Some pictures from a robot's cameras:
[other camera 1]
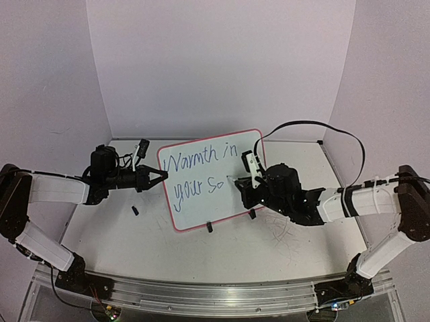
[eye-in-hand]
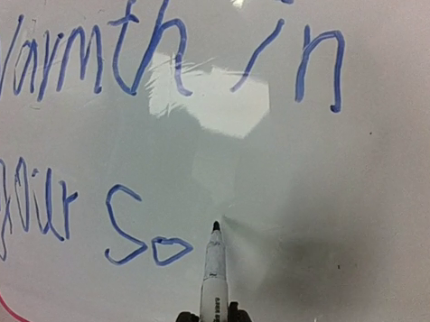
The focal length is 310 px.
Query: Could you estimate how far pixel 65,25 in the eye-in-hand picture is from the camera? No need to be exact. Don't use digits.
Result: fourteen centimetres
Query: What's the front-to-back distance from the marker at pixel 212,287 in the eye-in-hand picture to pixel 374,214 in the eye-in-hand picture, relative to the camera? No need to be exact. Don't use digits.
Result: two centimetres
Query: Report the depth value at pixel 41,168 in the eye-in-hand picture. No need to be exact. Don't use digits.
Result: seventeen centimetres
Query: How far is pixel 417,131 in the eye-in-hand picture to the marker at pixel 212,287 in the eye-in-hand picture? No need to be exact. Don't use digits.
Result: eleven centimetres
